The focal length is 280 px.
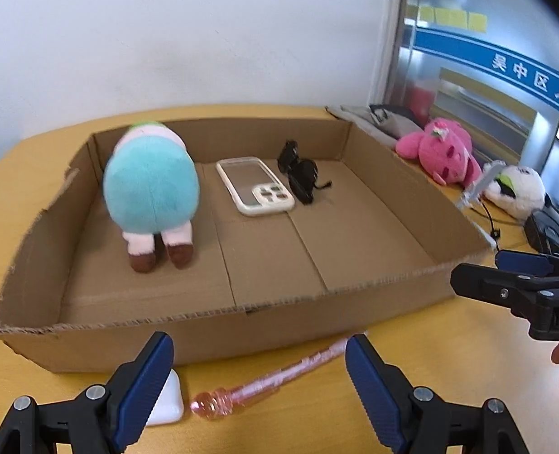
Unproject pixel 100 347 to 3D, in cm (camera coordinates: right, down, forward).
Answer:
(-10.4, 6.8, 12.6)

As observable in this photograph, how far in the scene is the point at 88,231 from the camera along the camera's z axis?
279 millimetres

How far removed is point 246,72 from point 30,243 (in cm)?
82.5

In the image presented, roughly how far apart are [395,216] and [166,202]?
12.39 inches

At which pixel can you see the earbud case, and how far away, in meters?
[169, 404], 0.143 meters

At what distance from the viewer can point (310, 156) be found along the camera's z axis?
1.617ft

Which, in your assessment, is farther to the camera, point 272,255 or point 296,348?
point 272,255

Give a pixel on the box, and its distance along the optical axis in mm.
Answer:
[212, 336], 152 mm

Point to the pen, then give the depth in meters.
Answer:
(266,384), 0.174 meters

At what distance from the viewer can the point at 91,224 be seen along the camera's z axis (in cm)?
28.9

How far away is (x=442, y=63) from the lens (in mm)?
745

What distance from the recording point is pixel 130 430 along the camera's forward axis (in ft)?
0.185

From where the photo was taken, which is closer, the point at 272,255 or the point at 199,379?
the point at 199,379

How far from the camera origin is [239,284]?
0.824 feet

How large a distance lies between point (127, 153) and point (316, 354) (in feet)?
0.766

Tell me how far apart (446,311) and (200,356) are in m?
0.258

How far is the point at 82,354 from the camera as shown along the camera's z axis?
0.128 metres

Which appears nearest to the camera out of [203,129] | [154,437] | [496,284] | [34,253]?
[496,284]

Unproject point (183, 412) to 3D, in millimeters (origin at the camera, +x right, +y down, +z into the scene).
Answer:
(-66, 129, 154)

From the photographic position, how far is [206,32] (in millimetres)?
674
